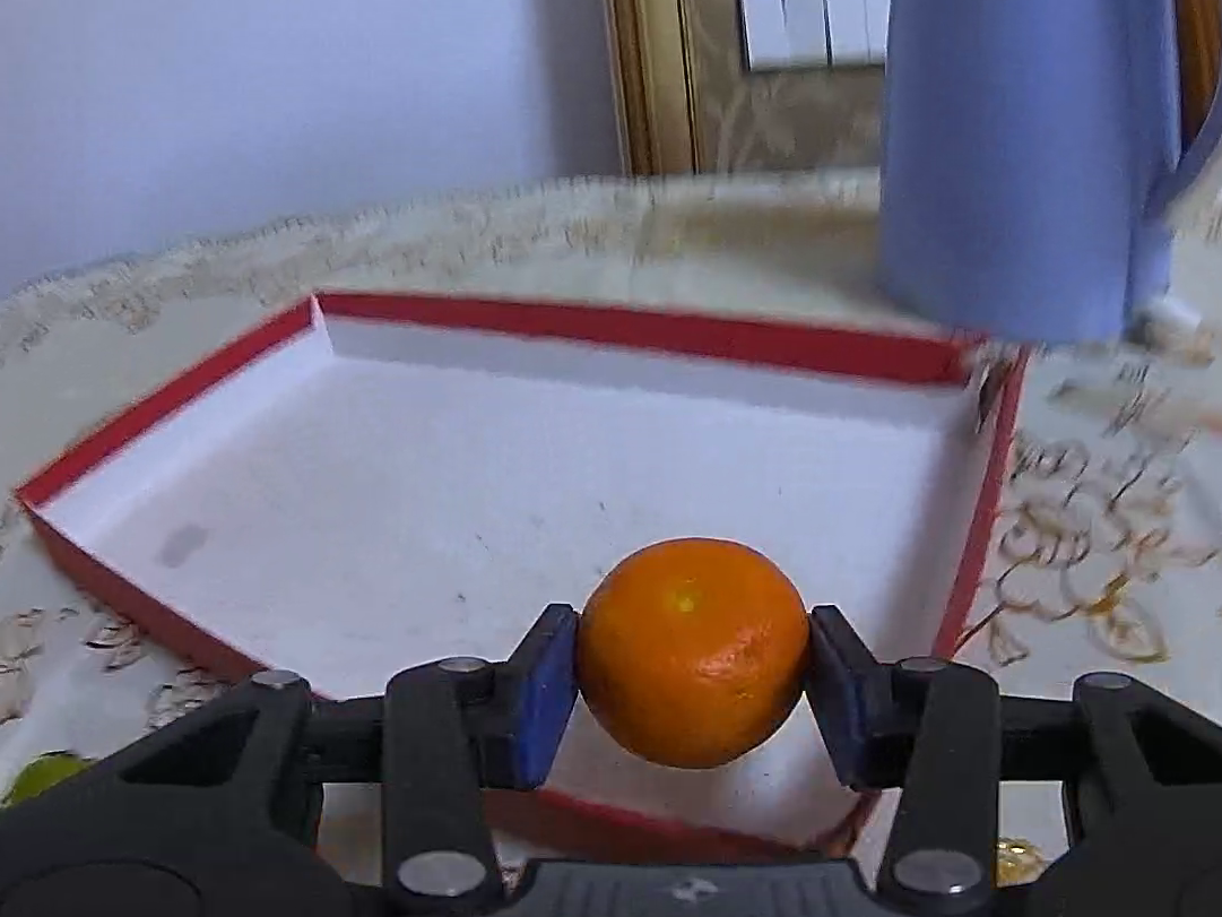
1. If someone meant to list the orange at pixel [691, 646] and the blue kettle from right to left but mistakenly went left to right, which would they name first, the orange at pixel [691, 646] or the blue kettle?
The orange.
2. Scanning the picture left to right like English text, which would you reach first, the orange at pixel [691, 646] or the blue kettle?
The orange.
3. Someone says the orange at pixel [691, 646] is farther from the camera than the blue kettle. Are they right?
No.
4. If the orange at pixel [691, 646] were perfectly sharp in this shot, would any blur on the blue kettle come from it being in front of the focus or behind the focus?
Behind the focus.
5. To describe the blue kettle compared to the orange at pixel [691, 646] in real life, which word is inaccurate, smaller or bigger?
Smaller.
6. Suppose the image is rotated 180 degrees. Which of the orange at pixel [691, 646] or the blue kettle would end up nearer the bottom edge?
The blue kettle.
